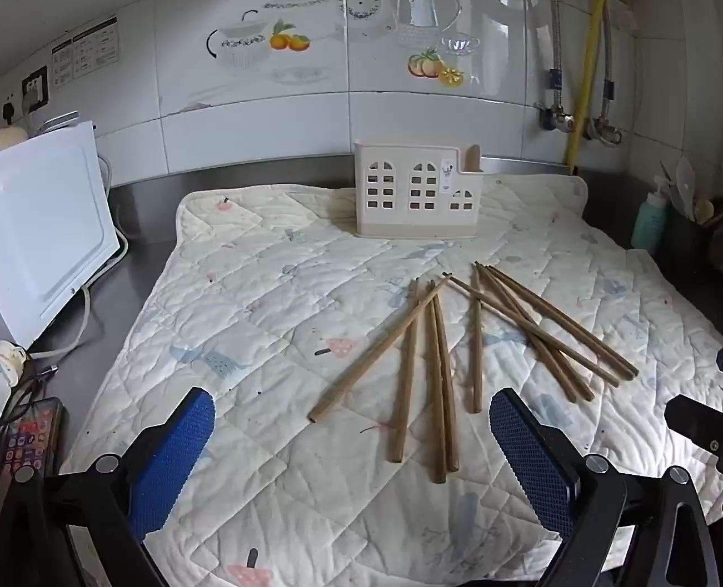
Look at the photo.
the spot at pixel (628, 446) camera depth: 18.9 cm
lens-to-spot at pixel (475, 185) distance: 47.6 cm
the spot at pixel (208, 376) depth: 26.9 cm
camera range to the spot at pixel (285, 545): 15.6 cm
the spot at pixel (287, 497)/the spot at pixel (507, 54) farther from lens: the spot at pixel (507, 54)
depth reading for the spot at pixel (295, 194): 53.9 cm
